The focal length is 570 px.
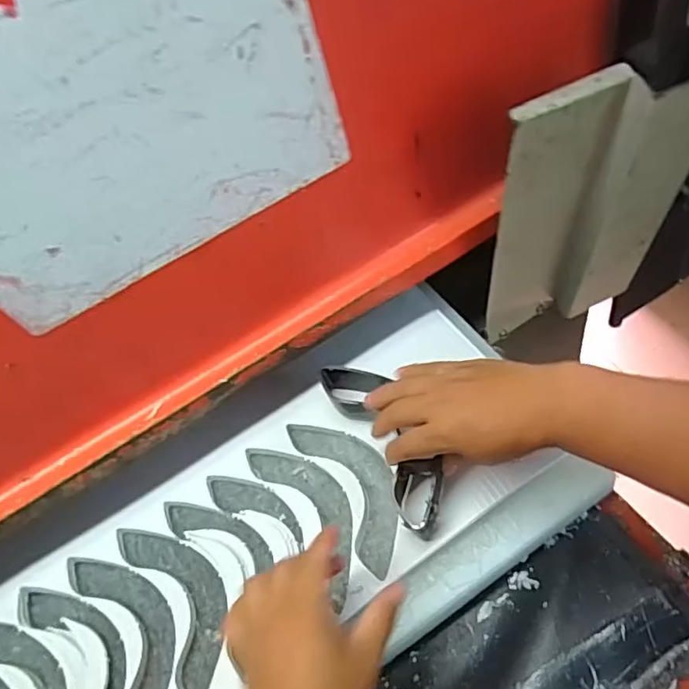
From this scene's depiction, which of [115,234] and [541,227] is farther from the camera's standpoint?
[541,227]

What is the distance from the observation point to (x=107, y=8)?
342 millimetres

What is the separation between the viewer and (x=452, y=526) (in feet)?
1.45

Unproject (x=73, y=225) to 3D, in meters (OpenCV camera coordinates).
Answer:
(-0.155, -0.065, 0.397)

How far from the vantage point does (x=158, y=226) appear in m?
0.42

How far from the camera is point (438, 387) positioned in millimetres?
422

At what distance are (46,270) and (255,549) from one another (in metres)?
0.26

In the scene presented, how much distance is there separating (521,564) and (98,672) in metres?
0.35

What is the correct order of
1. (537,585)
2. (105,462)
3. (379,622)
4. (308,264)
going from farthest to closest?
(308,264) > (105,462) > (537,585) > (379,622)

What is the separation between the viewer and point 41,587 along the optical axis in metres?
0.51

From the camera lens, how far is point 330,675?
31.2 cm

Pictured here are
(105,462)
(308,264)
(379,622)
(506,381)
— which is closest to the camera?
(379,622)

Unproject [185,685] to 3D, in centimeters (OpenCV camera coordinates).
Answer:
(-11.9, 26.3, 43.2)

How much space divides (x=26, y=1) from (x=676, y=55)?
46.3 centimetres

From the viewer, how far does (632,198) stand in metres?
0.49

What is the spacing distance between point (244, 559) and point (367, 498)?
0.11 metres

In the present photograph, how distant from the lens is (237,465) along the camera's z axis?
1.779 ft

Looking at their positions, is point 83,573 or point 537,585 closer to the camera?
point 537,585

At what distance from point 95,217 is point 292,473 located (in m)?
0.25

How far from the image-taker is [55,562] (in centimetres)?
51.9

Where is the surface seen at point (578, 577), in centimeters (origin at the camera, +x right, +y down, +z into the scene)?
(19.3, 19.2, 42.2)

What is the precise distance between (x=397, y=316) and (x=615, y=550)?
31.4cm

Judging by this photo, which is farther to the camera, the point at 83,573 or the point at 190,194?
the point at 83,573
